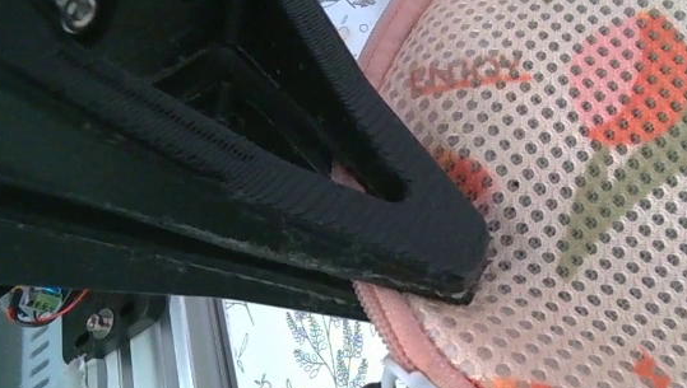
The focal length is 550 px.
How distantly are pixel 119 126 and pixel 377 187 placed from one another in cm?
3.8

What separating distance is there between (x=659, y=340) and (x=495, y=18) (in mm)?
59

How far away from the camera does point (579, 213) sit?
3.20 inches

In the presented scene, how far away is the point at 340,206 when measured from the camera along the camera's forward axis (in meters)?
0.074

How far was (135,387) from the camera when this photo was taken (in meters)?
0.279

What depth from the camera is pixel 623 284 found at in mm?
75

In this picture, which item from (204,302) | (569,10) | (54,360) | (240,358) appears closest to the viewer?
(569,10)

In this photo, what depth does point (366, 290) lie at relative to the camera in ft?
0.258

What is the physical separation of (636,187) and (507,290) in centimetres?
2.7

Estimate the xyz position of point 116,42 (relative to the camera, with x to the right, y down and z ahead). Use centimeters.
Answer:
(-3.2, -2.1, 8.2)

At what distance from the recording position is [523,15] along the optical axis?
0.093 m

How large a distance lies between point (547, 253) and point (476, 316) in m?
0.016

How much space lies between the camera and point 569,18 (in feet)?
0.303

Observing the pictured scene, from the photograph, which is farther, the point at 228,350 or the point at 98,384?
the point at 98,384

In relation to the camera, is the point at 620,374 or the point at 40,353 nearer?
the point at 620,374

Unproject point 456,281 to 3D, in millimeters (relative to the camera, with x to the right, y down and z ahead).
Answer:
(16, 12, 76)

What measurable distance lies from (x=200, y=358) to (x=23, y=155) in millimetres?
213

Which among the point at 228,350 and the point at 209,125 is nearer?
the point at 209,125

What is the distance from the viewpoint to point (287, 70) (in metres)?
0.095

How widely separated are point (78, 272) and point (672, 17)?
0.342 feet

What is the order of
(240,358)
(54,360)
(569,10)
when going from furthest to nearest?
(54,360)
(240,358)
(569,10)

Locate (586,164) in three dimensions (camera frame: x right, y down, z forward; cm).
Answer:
(3.8, -0.5, 8.2)

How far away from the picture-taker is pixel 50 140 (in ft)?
0.216
